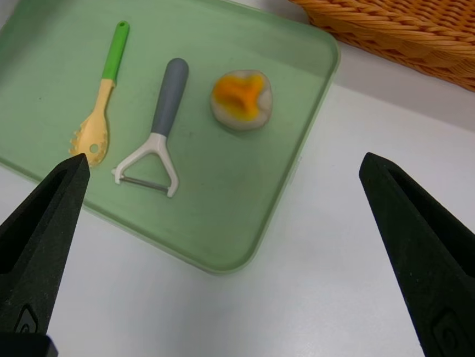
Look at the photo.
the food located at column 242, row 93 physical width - 0.058 m.
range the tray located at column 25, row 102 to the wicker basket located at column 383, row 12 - 0.371 m.
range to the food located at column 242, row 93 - 0.323 m.
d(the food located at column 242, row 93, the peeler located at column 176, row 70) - 0.083 m.
